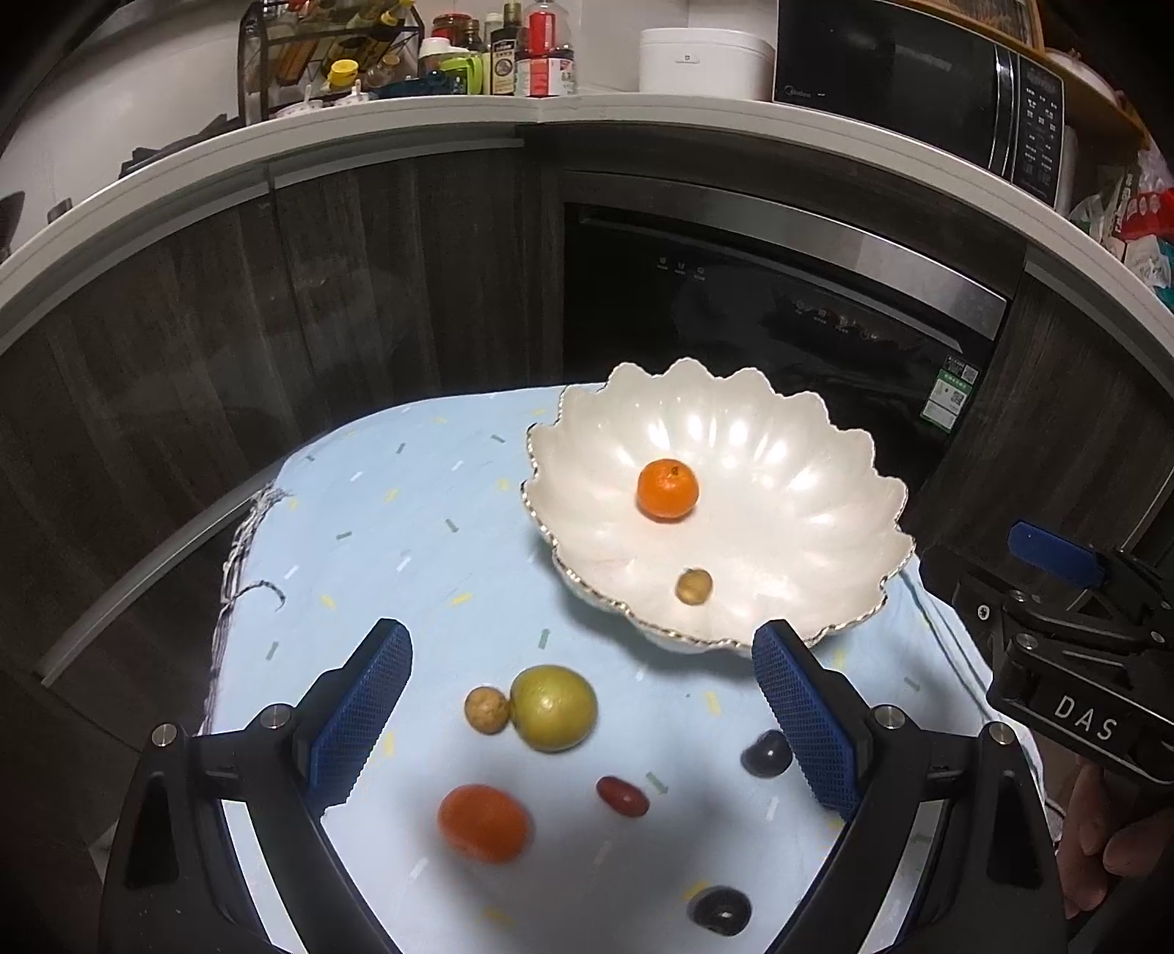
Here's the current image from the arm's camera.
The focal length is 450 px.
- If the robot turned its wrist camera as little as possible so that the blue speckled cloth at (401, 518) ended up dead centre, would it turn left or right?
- left
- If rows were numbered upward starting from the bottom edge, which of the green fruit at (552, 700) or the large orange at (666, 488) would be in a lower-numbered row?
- the green fruit
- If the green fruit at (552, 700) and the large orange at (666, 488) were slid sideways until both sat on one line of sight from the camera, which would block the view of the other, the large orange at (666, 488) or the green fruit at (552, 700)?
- the green fruit
